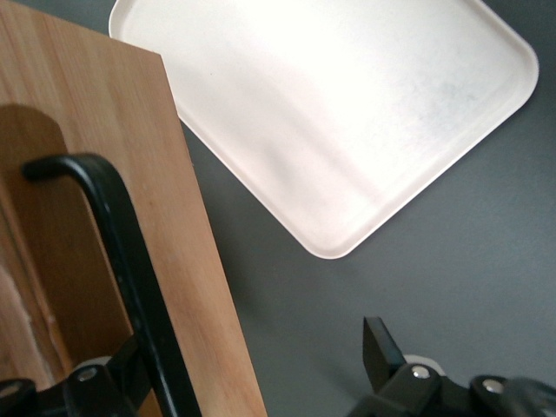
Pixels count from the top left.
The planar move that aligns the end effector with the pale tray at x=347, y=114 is 7.3 centimetres right and 12.3 centimetres up.
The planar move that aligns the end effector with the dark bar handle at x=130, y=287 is 3.9 centimetres left and 3.4 centimetres up.
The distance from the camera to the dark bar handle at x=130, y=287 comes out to 10.8 centimetres.
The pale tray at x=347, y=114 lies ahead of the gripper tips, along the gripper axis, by 19.3 centimetres.
